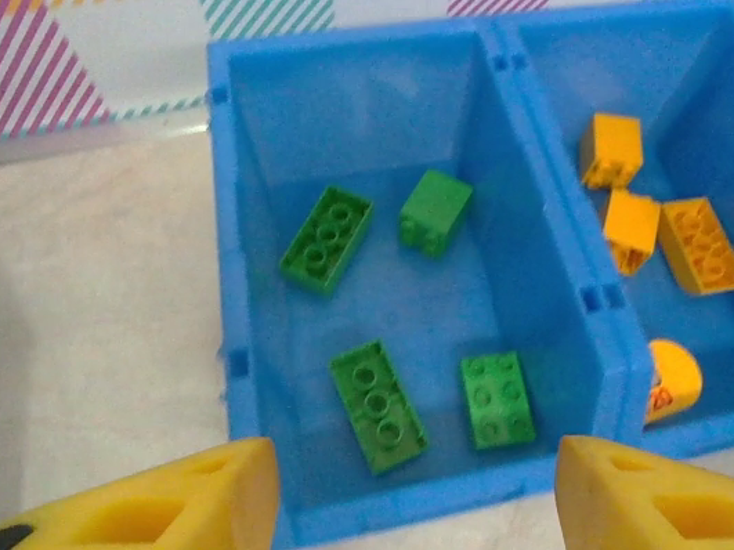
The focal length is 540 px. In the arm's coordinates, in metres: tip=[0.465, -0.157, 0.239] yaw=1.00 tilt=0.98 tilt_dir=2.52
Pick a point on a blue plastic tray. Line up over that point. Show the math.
Blue plastic tray: at (364, 94)
Where the gripper would land: (384, 529)
Gap right in the picture ≈ -0.018 m
Gap up in the picture ≈ 0.224 m
Picture right, in the arm's axes = (cos(yaw), sin(yaw)) = (cos(1.00), sin(1.00)) = (0.540, 0.841)
Picture up, in the arm's axes = (-sin(yaw), cos(yaw)) = (-0.841, 0.540)
Move = gap right · picture right + gap up · picture up = -0.018 · (0.540, 0.841) + 0.224 · (-0.841, 0.540) = (-0.198, 0.106) m
Target = tip + move = (0.465, -0.157) + (-0.198, 0.106) = (0.267, -0.051) m
Length of the move = √((-0.198)² + 0.106²) = 0.225 m
Lined up to begin with (within 0.02 m)? 0.225 ≥ 0.02, so no
